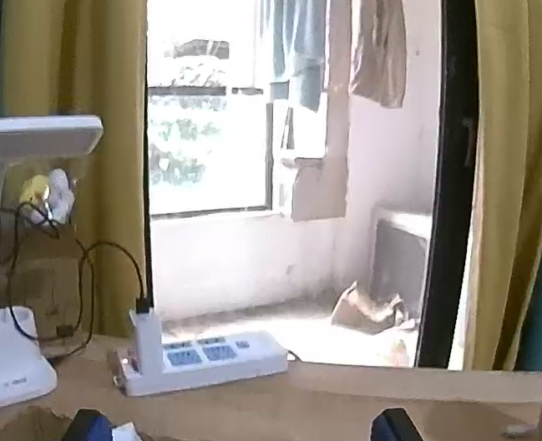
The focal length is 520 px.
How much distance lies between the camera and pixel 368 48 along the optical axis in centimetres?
172.2

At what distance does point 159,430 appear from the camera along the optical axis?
44.9 centimetres

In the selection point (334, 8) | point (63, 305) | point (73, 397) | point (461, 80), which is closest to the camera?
point (73, 397)

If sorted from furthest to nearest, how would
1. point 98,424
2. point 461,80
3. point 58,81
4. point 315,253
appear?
point 315,253 → point 461,80 → point 58,81 → point 98,424

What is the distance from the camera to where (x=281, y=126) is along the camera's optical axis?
256.7 cm

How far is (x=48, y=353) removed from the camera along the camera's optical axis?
0.567 m

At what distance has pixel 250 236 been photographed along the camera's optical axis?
256.0cm

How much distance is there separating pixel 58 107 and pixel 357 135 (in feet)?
6.768

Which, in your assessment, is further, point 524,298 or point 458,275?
point 458,275

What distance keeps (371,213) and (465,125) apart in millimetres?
1479

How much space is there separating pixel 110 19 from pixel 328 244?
2.171 meters

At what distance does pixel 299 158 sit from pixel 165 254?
0.820m

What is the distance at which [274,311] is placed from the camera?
264.2 cm

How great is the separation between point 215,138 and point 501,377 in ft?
6.870

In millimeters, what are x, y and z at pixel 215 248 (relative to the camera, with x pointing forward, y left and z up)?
(2502, 268, -135)

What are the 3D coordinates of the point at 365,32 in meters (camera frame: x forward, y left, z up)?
(1.715, -0.334, 0.667)

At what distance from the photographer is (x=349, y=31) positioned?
5.903 feet

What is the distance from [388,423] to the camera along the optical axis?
0.110 meters

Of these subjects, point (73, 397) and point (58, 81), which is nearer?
point (73, 397)

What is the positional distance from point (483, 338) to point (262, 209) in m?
1.689

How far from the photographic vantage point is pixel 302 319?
2.562 m

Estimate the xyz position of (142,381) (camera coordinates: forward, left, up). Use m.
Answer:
(0.502, 0.132, -0.164)

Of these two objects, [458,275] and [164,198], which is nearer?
[458,275]
